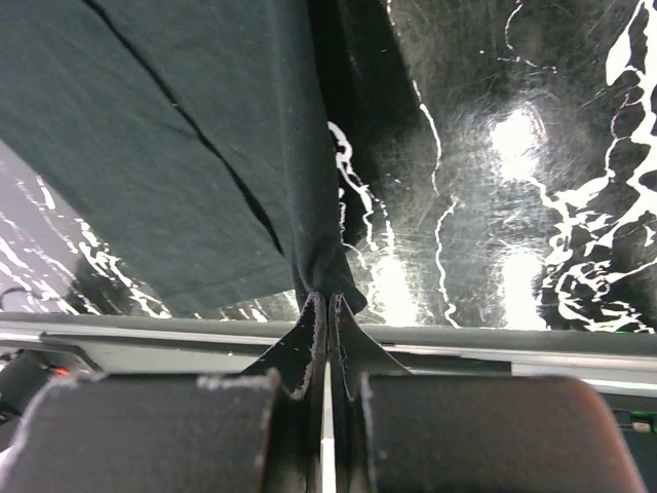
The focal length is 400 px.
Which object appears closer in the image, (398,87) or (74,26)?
(398,87)

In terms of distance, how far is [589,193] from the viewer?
0.554 feet

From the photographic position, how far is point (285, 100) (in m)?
0.176

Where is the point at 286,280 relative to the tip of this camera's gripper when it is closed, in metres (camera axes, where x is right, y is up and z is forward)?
(-0.028, 0.000, 0.117)

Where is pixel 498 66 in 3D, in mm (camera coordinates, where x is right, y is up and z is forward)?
(62, 69, 150)

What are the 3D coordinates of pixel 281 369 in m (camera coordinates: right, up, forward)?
(-0.010, -0.024, 0.082)

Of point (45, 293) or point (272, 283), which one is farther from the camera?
point (45, 293)

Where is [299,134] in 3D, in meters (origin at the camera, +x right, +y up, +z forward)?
(-0.015, 0.052, 0.178)

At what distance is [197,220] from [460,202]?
0.161m

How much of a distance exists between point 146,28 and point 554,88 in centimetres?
17.8

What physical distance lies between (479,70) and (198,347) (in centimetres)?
31.8

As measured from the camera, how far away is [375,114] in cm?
17.7

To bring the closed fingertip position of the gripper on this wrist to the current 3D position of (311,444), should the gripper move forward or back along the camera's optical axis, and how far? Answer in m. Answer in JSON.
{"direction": "back", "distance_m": 0.089}

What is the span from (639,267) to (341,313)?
152 mm

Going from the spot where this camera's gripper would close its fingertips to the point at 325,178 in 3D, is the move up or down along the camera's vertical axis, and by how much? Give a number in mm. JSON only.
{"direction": "up", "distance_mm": 53}

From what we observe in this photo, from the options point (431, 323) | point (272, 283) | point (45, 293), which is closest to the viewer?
point (431, 323)

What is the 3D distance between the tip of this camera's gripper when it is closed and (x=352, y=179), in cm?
7.7

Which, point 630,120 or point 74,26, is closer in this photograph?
point 630,120

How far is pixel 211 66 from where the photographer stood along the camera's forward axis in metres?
0.186

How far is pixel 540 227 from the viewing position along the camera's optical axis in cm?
18.6

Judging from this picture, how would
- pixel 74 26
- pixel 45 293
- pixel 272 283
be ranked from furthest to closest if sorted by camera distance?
pixel 45 293
pixel 272 283
pixel 74 26

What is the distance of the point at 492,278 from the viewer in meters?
0.213

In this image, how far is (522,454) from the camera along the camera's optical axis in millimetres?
30

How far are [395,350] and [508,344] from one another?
0.074 metres

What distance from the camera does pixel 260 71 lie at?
18.0 cm

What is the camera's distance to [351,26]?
0.515 feet

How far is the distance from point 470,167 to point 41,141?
262mm
